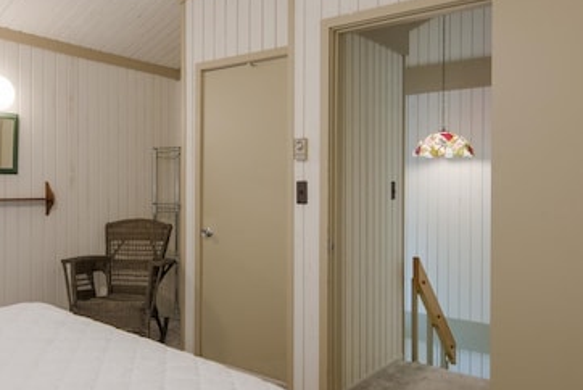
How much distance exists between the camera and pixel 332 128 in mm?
2711

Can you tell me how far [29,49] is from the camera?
11.2 feet

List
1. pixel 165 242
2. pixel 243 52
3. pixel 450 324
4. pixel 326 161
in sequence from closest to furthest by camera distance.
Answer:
pixel 326 161 → pixel 243 52 → pixel 165 242 → pixel 450 324

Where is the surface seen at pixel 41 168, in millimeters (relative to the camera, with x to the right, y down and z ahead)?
(-1878, -198, 3531)

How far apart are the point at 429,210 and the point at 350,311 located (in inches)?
116

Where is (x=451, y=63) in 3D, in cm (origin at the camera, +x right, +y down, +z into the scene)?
(162, -136, 546)

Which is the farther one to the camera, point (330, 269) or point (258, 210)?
point (258, 210)

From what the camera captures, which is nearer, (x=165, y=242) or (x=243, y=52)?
(x=243, y=52)

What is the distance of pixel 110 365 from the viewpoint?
66.1 inches

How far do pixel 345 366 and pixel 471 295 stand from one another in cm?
290

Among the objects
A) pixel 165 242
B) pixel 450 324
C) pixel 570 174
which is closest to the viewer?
pixel 570 174

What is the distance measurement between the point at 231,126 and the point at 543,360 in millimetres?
2119

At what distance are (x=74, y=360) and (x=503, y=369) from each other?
170 centimetres

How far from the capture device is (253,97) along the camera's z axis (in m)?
3.22

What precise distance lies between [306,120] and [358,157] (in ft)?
1.66

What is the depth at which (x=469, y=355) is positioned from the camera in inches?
224

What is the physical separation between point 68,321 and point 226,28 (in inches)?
83.1

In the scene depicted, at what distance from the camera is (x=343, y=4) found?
2640 millimetres

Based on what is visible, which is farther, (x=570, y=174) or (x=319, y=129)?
(x=319, y=129)

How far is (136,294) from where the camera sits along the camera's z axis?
3.76m

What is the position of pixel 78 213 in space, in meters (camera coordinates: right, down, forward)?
(-1.71, 0.15, 3.82)

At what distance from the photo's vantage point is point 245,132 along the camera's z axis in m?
3.26

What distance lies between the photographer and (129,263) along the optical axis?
12.8ft
